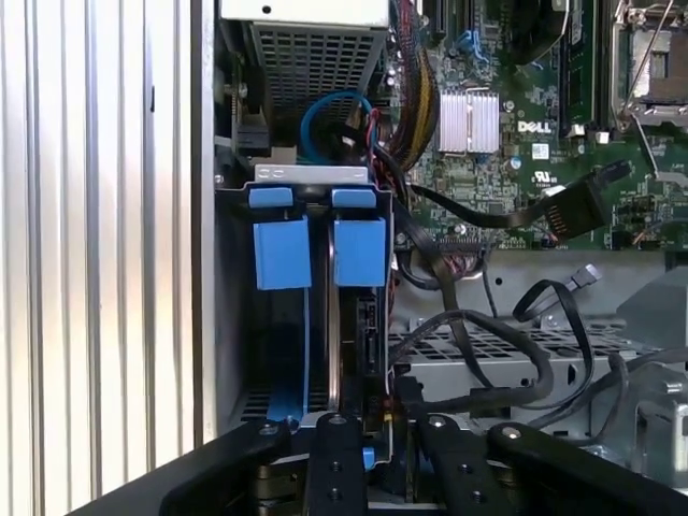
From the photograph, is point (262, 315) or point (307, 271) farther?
point (262, 315)

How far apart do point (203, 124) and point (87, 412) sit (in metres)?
0.266

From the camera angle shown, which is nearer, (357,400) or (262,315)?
(357,400)

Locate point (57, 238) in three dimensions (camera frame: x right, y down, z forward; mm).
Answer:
(-207, -18, 303)

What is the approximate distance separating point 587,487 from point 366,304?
0.099 metres

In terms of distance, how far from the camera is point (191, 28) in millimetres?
147

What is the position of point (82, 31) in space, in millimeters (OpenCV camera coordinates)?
(-188, -166, 301)

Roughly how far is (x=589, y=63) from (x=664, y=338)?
0.188m

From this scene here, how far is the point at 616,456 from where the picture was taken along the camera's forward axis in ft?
0.702

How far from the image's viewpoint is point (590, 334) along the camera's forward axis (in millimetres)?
306

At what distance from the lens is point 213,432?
15.3cm

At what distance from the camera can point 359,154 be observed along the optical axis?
22.7 centimetres

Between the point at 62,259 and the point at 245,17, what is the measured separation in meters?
0.242

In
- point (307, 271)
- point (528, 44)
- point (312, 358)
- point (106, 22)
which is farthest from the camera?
point (106, 22)

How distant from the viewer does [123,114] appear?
30.6 centimetres

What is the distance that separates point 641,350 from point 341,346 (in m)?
0.199

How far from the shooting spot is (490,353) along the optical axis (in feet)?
0.836

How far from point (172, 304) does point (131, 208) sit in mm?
77

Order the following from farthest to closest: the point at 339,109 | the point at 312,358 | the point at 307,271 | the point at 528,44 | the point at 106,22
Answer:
1. the point at 106,22
2. the point at 528,44
3. the point at 339,109
4. the point at 312,358
5. the point at 307,271

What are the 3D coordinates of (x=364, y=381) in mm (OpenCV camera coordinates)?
(8, 48, 173)

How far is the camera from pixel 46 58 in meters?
0.299

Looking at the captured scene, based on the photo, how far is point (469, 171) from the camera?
1.017ft

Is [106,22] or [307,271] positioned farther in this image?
[106,22]
